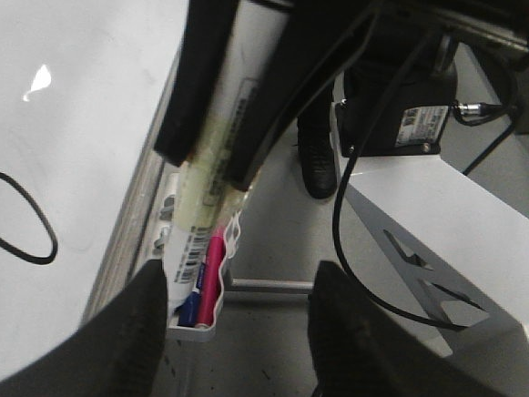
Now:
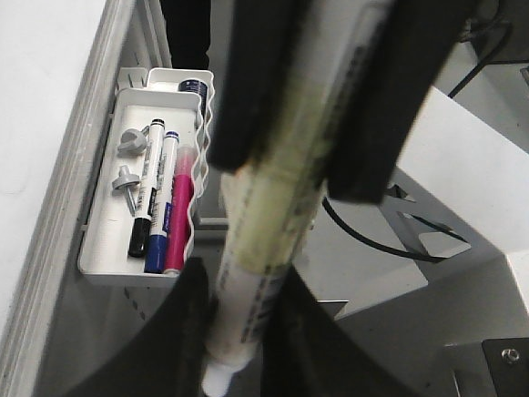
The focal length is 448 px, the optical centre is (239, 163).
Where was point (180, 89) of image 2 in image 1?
hidden
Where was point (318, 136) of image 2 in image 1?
moved
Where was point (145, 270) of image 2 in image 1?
[178, 324]
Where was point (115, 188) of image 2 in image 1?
[156, 247]
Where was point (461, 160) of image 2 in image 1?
[475, 232]
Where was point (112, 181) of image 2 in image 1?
[154, 241]
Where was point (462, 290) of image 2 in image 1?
[484, 360]
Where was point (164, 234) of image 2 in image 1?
[197, 291]
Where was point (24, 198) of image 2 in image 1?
[89, 254]
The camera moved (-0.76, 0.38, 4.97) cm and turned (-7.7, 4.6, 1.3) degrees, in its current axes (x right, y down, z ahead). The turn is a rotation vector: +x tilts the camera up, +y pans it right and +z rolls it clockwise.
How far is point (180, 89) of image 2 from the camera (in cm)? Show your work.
Same point in image 1: hidden, so can't triangulate
Estimated depth ~ 54.5 cm
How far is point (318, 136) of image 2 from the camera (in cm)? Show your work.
Same point in image 1: it moved, so can't triangulate
Estimated depth ~ 7.4 cm
